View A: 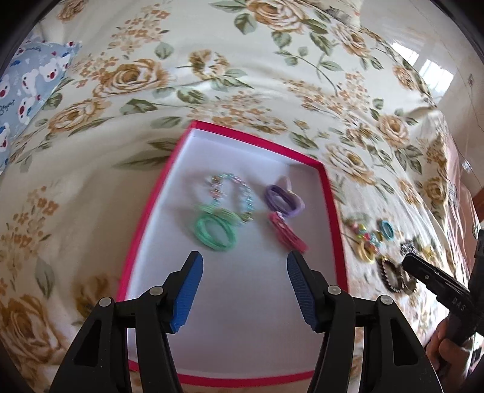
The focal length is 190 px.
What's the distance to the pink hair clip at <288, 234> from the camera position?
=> 20.6 cm
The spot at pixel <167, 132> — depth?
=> 25.5 cm
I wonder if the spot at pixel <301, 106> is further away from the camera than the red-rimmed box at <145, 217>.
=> yes
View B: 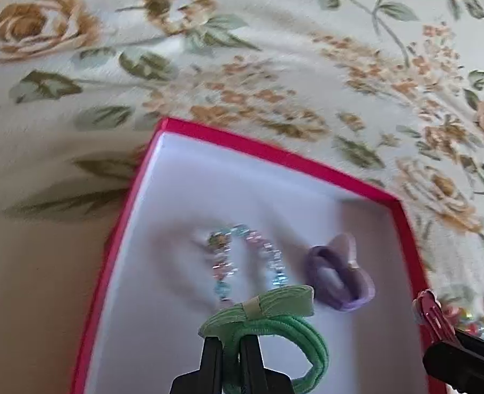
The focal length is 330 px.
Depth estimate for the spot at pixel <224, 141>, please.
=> 24.4 cm
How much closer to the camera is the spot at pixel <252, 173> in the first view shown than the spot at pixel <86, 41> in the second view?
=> 7.7 cm
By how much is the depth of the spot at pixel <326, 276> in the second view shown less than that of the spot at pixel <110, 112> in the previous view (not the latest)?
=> 4.4 cm
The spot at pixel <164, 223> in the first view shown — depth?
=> 17.6 cm
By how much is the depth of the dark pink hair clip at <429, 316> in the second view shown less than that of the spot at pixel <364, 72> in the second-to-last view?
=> 25.4 cm
